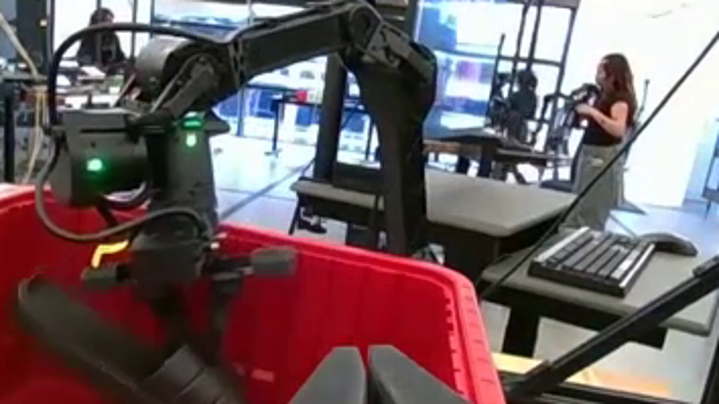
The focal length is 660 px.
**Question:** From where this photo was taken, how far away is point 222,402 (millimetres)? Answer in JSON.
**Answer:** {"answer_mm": 499}

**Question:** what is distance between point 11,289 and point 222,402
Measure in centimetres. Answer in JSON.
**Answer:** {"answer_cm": 22}

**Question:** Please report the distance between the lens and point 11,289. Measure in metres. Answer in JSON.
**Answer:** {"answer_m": 0.54}

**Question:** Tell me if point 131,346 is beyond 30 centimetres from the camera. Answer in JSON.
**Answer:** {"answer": true}

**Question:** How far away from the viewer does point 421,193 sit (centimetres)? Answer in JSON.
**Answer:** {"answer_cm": 77}

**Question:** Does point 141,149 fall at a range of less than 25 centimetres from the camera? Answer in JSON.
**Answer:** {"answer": false}

